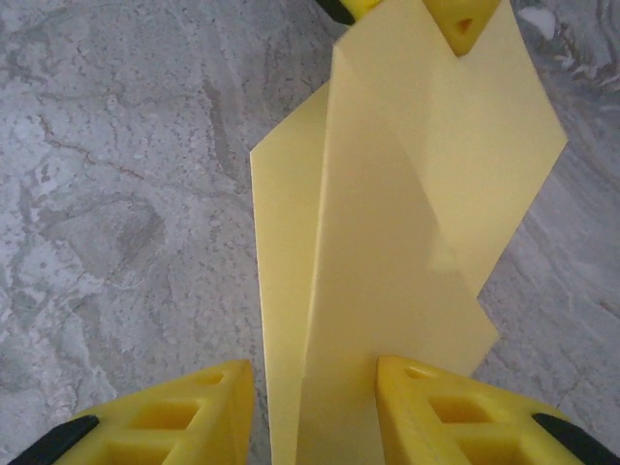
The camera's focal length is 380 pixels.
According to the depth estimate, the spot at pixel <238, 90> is 15 centimetres from the camera.
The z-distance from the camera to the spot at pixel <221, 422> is 7 centimetres.
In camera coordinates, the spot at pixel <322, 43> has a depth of 17 centimetres.
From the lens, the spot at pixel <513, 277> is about 13 centimetres away.
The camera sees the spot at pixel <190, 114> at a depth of 14 centimetres.
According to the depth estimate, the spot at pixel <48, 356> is 11 centimetres from the camera.
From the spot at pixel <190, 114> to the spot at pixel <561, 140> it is 15 centimetres.
